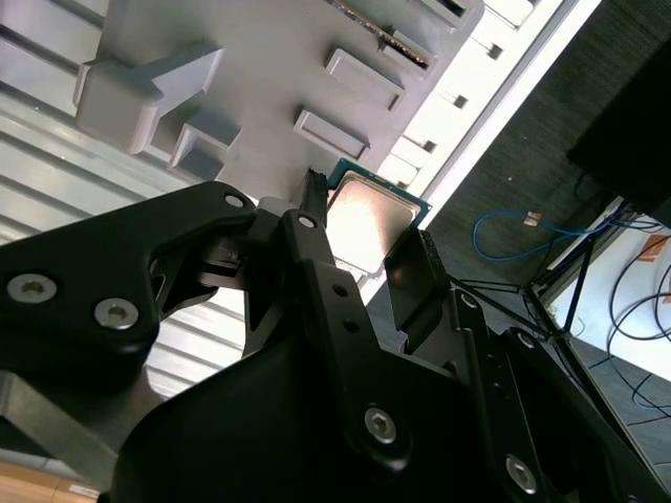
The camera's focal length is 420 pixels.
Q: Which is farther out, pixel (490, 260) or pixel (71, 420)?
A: I'd go with pixel (490, 260).
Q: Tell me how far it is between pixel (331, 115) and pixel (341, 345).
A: I'd say 26.0 cm.
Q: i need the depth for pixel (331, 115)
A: It's roughly 30.9 cm from the lens.
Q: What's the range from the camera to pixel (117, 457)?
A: Close to 5.8 cm.
